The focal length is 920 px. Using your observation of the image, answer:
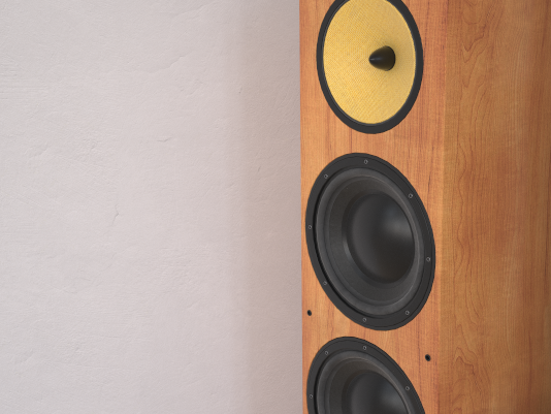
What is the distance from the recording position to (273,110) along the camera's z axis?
1447 millimetres

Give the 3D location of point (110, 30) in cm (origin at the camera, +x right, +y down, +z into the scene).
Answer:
(-24, -25, 131)

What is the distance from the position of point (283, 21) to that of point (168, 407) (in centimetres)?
64

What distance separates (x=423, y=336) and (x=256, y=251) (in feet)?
1.53

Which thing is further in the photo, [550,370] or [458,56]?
[550,370]

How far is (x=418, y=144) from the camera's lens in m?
1.03

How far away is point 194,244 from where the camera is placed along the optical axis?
4.71ft

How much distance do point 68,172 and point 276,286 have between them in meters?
0.40

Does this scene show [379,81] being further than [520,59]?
Yes

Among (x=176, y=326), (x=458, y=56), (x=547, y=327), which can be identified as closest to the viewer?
(x=458, y=56)

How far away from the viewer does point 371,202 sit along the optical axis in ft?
3.69

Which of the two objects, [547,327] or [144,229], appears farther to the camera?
[144,229]

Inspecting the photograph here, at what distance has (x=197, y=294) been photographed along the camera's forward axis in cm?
146

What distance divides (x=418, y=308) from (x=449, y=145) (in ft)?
0.65

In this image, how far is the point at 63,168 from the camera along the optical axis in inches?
52.1

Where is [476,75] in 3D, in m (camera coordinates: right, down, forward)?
(0.22, -0.14, 1.00)

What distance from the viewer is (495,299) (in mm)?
1080

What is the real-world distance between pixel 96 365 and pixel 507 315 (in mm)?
642

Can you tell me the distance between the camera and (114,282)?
4.57ft

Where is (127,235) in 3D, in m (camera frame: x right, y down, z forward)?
(-0.22, 0.04, 1.39)

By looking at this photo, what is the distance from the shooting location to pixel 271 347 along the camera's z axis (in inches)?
60.4

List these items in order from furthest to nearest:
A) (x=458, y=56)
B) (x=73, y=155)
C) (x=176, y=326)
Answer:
(x=176, y=326)
(x=73, y=155)
(x=458, y=56)

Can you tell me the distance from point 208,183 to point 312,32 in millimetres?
374
